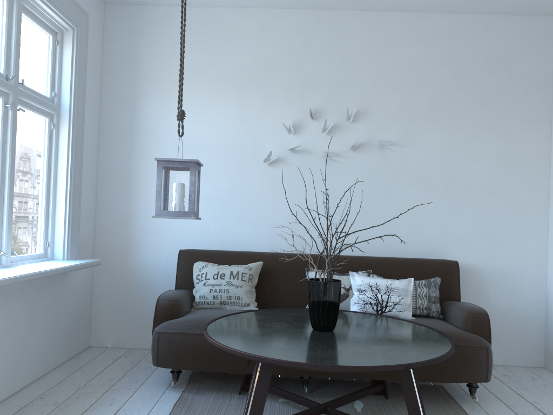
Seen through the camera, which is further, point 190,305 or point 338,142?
point 338,142

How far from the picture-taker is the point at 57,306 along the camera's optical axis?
3.33 metres

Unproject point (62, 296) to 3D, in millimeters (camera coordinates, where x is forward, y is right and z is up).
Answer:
(3397, -1519, -568)

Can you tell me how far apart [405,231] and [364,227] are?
330 millimetres

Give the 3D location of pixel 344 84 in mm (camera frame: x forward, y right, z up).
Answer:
(3880, 549, 1071)

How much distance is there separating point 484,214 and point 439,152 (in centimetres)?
61

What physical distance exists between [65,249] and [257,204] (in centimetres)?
147

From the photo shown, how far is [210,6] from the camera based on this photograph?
12.8 feet

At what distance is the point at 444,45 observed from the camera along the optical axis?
3.86 metres

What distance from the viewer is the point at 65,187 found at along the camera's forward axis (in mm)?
3298

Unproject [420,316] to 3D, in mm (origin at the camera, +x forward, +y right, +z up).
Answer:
(3527, 1060, -737)

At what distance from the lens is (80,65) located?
341 centimetres

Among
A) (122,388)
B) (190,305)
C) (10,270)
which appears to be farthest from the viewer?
(190,305)

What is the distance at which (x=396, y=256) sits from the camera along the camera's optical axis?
385cm

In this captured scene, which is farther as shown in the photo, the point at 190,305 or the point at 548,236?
the point at 548,236

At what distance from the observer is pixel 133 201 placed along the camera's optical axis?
3.91 m

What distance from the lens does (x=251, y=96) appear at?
3898mm

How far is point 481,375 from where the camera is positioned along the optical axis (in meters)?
2.88

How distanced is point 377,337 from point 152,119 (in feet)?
8.36

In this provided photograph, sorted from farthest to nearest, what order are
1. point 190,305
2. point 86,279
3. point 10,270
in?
1. point 86,279
2. point 190,305
3. point 10,270

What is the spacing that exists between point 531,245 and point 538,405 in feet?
4.37

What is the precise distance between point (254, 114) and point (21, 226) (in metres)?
1.90
